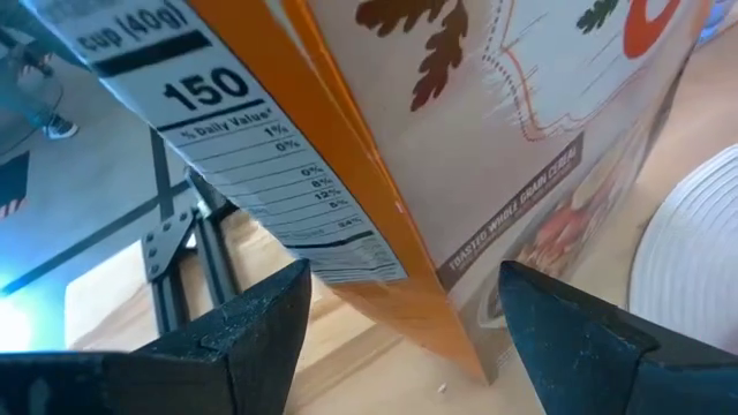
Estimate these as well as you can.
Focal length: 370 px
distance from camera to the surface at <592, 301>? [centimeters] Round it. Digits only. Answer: 8
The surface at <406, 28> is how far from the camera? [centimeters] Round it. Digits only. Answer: 6
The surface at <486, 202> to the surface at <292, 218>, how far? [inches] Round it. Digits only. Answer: 2
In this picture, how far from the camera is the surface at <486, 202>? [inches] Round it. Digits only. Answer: 4
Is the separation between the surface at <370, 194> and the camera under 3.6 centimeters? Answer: Nope
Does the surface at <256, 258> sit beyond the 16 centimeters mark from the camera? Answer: Yep
